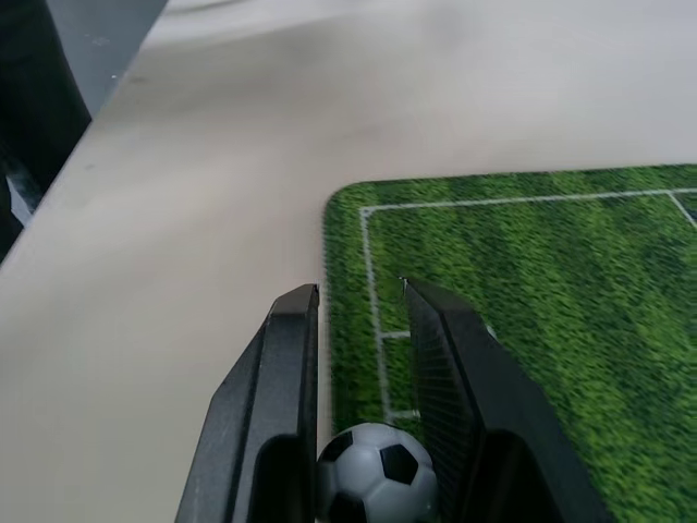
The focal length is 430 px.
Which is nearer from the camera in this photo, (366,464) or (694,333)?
(366,464)

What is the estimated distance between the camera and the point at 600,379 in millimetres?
99

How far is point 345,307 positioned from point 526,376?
0.058 meters

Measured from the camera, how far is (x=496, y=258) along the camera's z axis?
0.123 metres

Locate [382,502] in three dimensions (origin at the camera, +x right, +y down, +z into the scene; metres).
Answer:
(0.006, 0.039, 0.068)

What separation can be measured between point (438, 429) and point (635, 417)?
52 millimetres

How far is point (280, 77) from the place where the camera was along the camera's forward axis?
200 millimetres

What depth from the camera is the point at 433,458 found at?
0.249 feet

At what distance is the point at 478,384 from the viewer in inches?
2.53

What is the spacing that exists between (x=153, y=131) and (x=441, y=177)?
0.391ft

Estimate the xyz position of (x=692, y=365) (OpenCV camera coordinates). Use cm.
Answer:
(8.3, 2.5, 10.0)

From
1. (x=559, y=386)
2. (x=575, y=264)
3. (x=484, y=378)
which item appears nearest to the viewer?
(x=484, y=378)

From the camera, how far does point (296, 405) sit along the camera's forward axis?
0.062 m

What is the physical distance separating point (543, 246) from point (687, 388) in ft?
0.157

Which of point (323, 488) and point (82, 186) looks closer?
point (323, 488)

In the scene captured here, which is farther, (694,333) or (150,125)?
(150,125)

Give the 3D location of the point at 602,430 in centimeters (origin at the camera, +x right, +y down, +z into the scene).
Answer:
(5.7, 3.7, 9.2)

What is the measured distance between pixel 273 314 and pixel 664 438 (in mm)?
87

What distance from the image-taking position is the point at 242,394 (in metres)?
0.064

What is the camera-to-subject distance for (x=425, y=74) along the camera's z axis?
0.195m

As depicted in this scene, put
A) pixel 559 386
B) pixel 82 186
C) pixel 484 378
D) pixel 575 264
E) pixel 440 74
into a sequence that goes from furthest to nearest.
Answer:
pixel 440 74
pixel 82 186
pixel 575 264
pixel 559 386
pixel 484 378

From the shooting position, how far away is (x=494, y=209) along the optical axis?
0.136m
